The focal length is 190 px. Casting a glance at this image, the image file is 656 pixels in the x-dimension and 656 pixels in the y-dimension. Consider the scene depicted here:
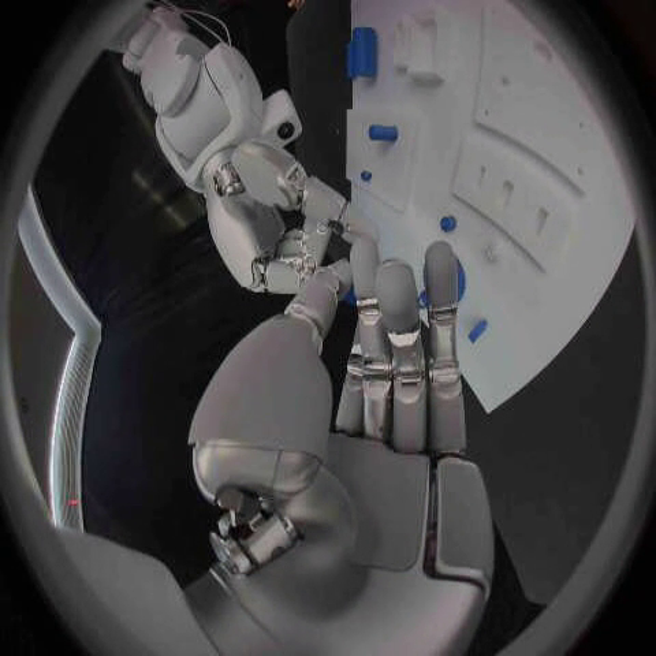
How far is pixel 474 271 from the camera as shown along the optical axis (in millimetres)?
172

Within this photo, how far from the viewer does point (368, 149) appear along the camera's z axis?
0.227 meters

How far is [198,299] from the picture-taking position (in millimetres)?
852

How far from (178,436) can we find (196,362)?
0.260 metres

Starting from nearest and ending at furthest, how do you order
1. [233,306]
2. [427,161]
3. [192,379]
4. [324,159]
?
[427,161] < [324,159] < [192,379] < [233,306]

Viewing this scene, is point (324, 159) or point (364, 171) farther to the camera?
point (324, 159)

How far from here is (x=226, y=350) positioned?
70.1 cm

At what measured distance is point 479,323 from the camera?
17.8 centimetres

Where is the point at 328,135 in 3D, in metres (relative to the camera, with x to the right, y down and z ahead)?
(-0.007, -0.335, 0.325)

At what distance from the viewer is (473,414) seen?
224 mm

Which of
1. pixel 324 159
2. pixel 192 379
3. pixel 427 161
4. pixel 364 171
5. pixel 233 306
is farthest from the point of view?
pixel 233 306

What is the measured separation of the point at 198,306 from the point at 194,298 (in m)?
0.079

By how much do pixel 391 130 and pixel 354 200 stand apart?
0.557ft

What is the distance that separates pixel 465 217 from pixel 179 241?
1.521m

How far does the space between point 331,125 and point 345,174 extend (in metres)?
0.094

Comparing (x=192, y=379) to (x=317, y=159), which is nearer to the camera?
(x=317, y=159)

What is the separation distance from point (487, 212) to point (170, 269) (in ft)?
5.057

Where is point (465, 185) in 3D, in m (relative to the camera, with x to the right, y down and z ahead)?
(0.132, -0.114, 0.137)

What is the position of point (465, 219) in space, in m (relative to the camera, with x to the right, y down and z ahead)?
(0.143, -0.094, 0.158)

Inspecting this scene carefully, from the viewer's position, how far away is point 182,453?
478mm

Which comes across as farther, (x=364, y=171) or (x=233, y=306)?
(x=233, y=306)

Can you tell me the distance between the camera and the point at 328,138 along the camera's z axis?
1.080 feet

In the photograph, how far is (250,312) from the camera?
80.3cm
